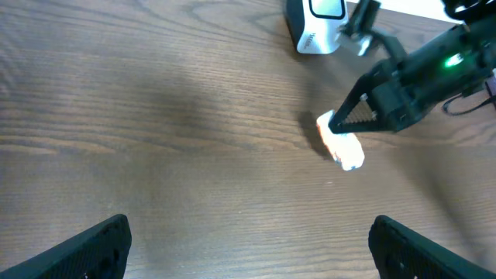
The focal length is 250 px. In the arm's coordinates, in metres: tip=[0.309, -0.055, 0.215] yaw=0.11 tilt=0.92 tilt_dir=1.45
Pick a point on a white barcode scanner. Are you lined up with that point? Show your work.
White barcode scanner: at (315, 16)
Where the gripper would land if lowered straight down: (191, 245)
Error right in the picture ≈ 0.153 m
Error up in the picture ≈ 0.341 m
Picture right, in the arm's axes = (cos(yaw), sin(yaw)) = (cos(0.11), sin(0.11)) = (0.994, 0.110)
Picture up, in the arm's axes = (-sin(yaw), cos(yaw)) = (-0.110, 0.994)
Move = error right × picture right + error up × picture up = 0.153 × (0.994, 0.110) + 0.341 × (-0.110, 0.994) = (0.115, 0.356) m
Target = tip + move = (0.309, -0.055) + (0.115, 0.356) = (0.424, 0.301) m
Distance to move = √(0.115² + 0.356²) = 0.374 m
Lined up (within 0.02 m)? 0.374 ≥ 0.02, so no
